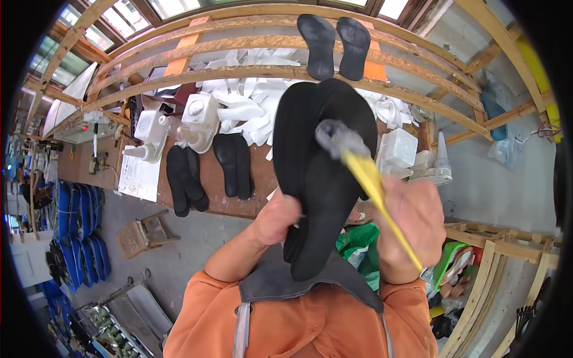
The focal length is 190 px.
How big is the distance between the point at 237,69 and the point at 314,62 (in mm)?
154

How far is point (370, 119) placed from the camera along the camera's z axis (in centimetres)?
15.5

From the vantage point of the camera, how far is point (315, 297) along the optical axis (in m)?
0.252

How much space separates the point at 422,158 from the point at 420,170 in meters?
0.047

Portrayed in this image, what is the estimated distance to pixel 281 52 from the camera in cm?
53.2

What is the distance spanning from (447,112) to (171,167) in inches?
35.76

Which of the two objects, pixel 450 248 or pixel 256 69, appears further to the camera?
pixel 450 248

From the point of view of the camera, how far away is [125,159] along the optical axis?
0.642 metres

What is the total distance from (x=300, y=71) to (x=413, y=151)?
0.474m

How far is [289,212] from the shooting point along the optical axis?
0.159 metres

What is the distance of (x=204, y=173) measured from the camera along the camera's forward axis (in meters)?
0.647

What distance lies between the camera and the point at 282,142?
0.453 ft

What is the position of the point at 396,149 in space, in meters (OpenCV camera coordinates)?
(0.362, -0.116, 0.521)

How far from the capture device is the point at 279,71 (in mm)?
315

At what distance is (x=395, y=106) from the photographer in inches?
22.78

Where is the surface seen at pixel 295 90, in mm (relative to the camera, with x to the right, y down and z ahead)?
(7, -72, 127)

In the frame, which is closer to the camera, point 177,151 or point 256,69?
point 256,69

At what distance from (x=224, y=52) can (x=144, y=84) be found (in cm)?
46.7

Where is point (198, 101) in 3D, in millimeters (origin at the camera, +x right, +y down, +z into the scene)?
(-303, -285, 534)

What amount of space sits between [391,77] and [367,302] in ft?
2.628
